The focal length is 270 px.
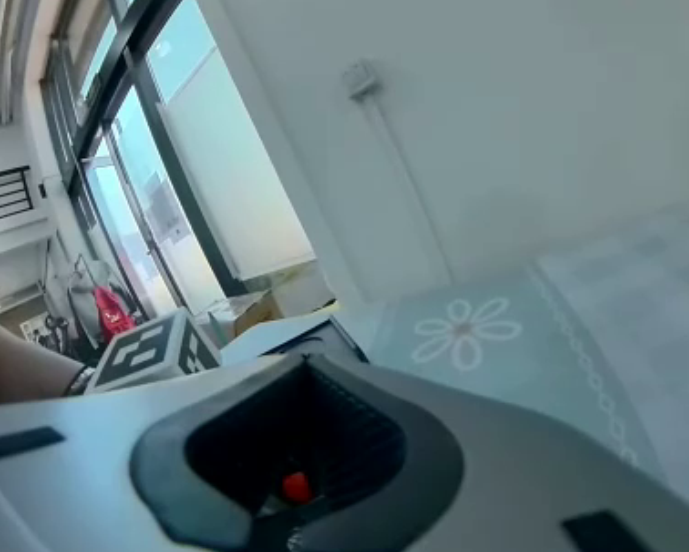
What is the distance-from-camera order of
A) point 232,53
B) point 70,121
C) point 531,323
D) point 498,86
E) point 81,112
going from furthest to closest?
point 70,121
point 81,112
point 232,53
point 498,86
point 531,323

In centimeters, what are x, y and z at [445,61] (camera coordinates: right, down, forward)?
(25.8, -49.8, 52.1)

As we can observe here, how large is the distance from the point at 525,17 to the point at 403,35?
300 millimetres

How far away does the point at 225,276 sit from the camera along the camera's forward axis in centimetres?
165.6

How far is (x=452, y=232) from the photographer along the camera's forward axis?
28.01 inches

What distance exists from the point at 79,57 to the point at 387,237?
375.2 centimetres

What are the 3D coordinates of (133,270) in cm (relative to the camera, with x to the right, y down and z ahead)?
(-211.2, 2.1, 234.5)

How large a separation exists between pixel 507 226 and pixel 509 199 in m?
0.069

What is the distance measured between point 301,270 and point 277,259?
236 mm

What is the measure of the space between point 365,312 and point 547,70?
26.90 inches

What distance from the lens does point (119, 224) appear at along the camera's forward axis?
217.6 cm

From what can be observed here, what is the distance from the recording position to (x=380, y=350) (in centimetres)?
43.1

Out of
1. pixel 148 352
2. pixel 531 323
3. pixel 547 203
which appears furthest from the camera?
pixel 547 203

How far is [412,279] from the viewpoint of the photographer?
0.820m

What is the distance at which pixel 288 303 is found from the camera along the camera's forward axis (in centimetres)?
175.9

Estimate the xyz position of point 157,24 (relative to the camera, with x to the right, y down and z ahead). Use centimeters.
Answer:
(-114.1, -151.6, 102.2)

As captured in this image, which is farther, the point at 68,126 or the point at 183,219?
the point at 68,126

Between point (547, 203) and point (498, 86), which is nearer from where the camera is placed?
point (498, 86)

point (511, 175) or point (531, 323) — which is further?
point (511, 175)

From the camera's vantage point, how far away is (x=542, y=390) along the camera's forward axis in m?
0.233

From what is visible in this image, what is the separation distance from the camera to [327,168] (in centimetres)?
76.5

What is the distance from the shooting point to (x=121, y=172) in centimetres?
168.4

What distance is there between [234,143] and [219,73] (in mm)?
382
